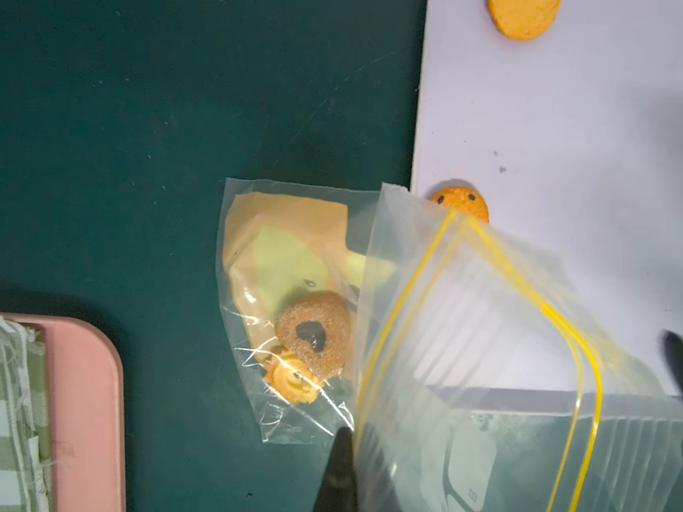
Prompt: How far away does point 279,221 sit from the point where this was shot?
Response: Approximately 8.0 in.

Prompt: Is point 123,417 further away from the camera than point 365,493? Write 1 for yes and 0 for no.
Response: 1

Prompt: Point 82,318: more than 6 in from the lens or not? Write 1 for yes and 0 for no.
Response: 1

